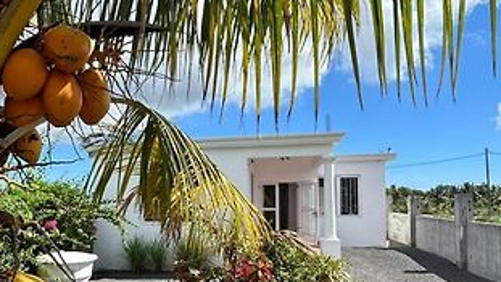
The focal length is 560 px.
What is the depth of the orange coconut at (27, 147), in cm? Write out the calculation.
Opposite edges: (15, 155), (39, 135)
True size ≈ 12.1 cm
Size in the image = √((39 - 15)² + (155 - 135)²) = 31 px
Distance from the camera = focal length · true size / size in the image = 560 · 12.1 / 31 = 218.6 cm
